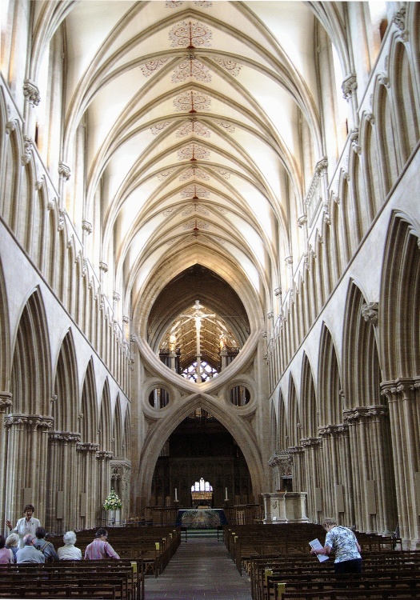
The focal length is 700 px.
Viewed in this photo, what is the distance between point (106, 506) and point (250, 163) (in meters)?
15.8

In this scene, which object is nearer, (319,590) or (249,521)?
(319,590)

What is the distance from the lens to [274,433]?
127ft

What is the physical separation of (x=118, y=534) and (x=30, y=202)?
9967 millimetres

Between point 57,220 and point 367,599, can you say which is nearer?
point 367,599

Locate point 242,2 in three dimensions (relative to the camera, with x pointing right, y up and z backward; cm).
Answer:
(103, 933, -2208)

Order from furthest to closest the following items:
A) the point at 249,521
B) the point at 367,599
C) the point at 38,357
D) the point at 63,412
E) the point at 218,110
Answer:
the point at 249,521
the point at 218,110
the point at 63,412
the point at 38,357
the point at 367,599

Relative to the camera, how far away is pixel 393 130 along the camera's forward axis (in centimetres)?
1489

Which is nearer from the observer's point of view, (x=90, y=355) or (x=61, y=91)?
(x=61, y=91)

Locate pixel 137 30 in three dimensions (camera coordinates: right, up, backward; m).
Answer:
(-2.39, 8.86, -23.12)

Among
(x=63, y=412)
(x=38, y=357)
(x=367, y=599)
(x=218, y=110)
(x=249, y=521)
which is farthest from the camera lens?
(x=249, y=521)

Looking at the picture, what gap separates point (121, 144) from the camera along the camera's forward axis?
27641mm

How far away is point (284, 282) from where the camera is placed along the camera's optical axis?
33062 millimetres

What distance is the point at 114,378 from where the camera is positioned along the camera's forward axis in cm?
3338

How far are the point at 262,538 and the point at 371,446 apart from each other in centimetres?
457

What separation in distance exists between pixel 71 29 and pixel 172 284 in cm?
2661

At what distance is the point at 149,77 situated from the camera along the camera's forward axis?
26375mm

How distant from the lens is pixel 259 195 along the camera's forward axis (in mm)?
34156

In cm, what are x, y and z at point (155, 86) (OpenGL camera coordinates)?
(-209, 820, -2695)

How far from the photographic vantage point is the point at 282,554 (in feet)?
44.0

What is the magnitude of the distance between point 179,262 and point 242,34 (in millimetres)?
20661

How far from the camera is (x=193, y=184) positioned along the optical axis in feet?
119

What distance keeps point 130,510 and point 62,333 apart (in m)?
19.3
